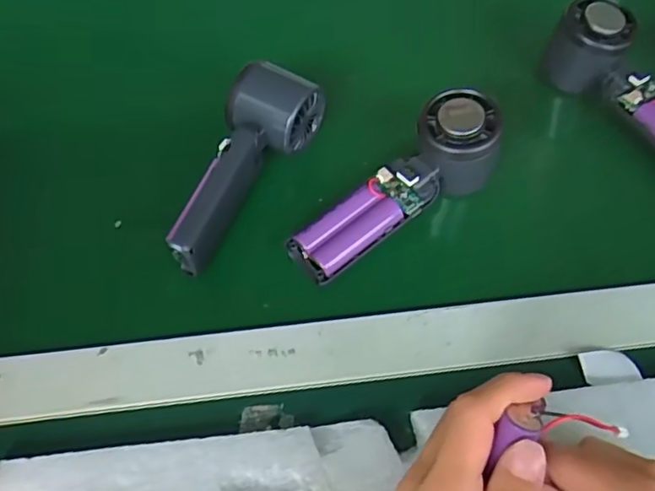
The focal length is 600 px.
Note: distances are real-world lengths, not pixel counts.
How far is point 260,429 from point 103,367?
0.102 m

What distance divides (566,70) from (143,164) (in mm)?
464

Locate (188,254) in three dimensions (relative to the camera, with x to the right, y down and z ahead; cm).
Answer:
(-8.4, 0.5, 36.4)

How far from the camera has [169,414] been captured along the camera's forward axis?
1.122 feet

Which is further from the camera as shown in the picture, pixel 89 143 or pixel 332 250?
pixel 89 143

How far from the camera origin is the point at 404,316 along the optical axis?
0.368 m

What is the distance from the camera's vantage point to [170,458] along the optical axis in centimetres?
31.6

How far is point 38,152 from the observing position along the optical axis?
68.2 cm

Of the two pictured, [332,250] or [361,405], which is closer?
[361,405]

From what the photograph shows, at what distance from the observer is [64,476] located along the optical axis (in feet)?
1.018

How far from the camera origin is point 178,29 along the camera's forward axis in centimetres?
68.3

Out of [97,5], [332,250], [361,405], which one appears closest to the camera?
[361,405]

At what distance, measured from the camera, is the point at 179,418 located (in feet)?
1.115

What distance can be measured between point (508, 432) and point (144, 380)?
0.210 meters

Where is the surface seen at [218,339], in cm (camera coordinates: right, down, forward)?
(-6.7, 5.7, 36.4)

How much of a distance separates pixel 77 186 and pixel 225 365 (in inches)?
16.76

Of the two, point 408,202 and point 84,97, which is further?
point 84,97

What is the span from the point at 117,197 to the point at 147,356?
0.383m

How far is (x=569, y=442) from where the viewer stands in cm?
30.8

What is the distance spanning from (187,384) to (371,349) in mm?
110

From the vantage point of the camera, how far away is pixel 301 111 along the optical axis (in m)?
0.416

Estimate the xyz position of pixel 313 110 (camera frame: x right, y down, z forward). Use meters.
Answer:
(-0.010, -0.098, 0.437)

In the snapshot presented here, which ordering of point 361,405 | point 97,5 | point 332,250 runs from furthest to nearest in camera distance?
point 97,5 > point 332,250 > point 361,405
